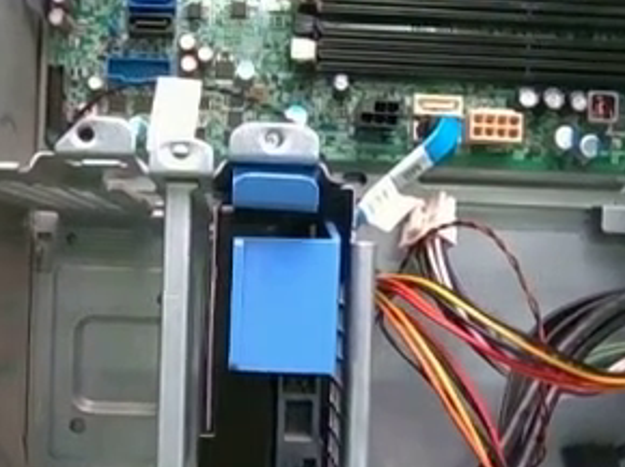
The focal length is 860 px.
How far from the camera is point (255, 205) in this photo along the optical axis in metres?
0.163

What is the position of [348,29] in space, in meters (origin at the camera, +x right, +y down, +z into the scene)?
(0.012, -0.073, 0.307)

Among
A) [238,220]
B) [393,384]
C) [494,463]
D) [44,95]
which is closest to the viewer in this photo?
[238,220]

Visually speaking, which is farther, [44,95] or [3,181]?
[44,95]

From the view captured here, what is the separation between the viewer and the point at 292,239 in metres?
0.168

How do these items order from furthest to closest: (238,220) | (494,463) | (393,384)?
(393,384), (494,463), (238,220)

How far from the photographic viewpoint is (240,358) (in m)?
0.165

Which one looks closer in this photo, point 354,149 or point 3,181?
point 3,181

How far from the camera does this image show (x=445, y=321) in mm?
256

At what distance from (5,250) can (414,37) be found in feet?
0.526

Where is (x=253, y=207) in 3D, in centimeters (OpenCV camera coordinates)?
(-1.2, -0.5, 17.0)

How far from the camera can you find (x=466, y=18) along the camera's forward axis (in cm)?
31.2

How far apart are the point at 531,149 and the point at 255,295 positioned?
0.183m

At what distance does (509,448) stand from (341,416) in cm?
10.5

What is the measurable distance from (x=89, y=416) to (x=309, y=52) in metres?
0.156

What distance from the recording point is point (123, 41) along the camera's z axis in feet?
1.004

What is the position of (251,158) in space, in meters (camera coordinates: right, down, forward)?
(-0.012, -0.015, 0.166)

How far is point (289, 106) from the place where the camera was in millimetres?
311

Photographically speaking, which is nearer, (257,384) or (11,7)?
(257,384)

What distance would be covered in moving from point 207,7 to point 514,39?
111 millimetres

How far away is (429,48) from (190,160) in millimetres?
168

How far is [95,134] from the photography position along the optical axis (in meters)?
0.163

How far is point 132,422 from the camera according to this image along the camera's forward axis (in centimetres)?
31.7
